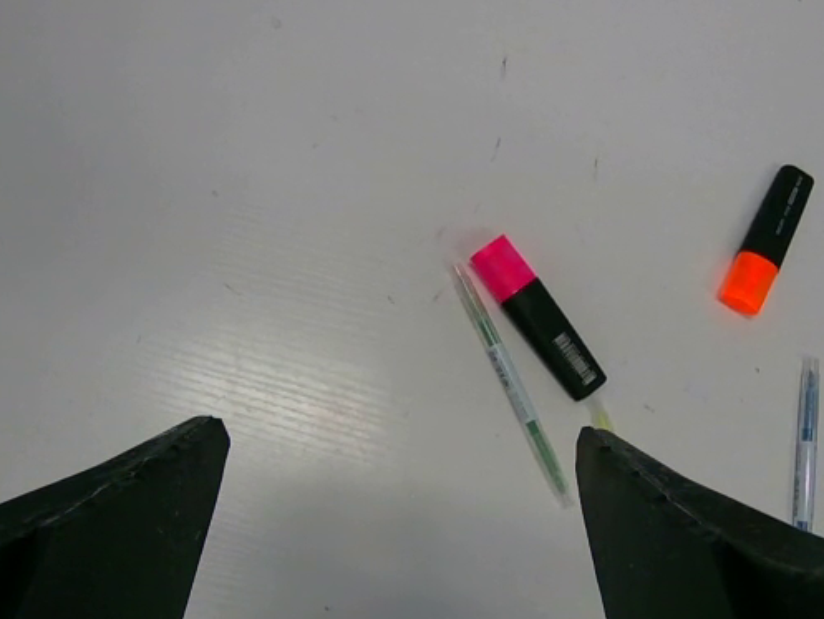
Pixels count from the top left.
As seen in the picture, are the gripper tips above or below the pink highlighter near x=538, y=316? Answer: below
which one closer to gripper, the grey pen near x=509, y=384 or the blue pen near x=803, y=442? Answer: the grey pen
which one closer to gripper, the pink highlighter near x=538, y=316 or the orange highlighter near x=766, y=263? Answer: the pink highlighter
